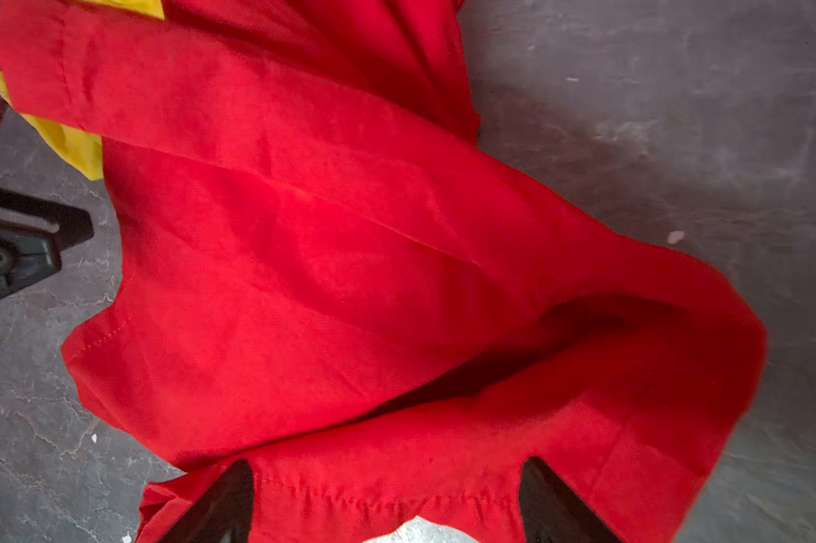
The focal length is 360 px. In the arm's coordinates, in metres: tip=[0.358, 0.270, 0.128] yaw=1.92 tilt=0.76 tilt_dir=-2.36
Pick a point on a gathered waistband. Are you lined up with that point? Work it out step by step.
Gathered waistband: pixel (390, 502)
Going straight down, the gripper lands at: (432, 435)
Offset right in the image ≈ -0.021 m
Offset up in the image ≈ -0.029 m
Image right, in the arm's axes = (cos(yaw), sin(yaw)) = (cos(1.92), sin(1.92)) = (-0.342, 0.940)
Image up, in the arm's axes = (-sin(yaw), cos(yaw)) = (-0.940, -0.342)
Move = offset right × image right + offset up × image up = -0.021 × (-0.342, 0.940) + (-0.029) × (-0.940, -0.342) = (0.034, -0.010) m
Goal = tip + move = (0.358, 0.270) + (0.034, -0.010) = (0.392, 0.260) m
Distance to move = √(0.034² + (-0.010)²) = 0.035 m
Lined up (within 0.02 m)? 0.035 ≥ 0.02, so no
